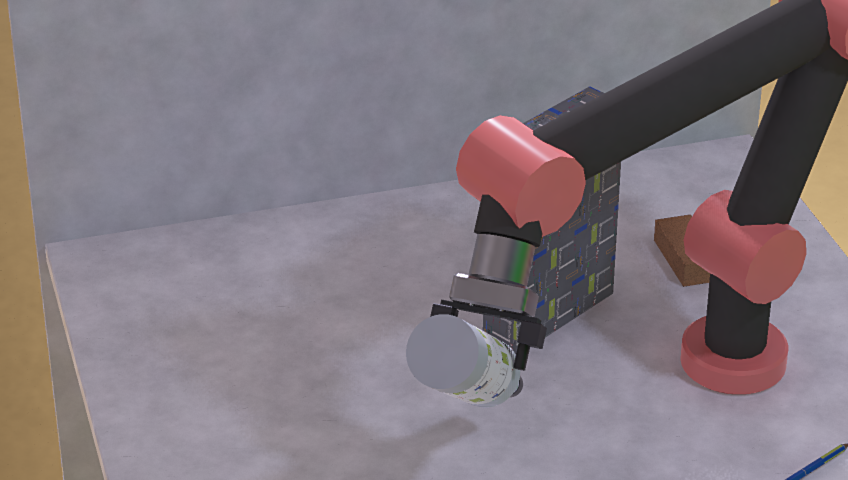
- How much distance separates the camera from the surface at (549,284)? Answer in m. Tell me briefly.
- I'd estimate 2.66 metres.
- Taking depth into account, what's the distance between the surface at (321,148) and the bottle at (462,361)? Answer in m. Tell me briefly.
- About 0.76 metres, straight-line.
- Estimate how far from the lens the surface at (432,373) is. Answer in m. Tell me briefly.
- Its depth is about 2.22 metres.
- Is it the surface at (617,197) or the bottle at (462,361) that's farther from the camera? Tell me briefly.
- That would be the surface at (617,197).
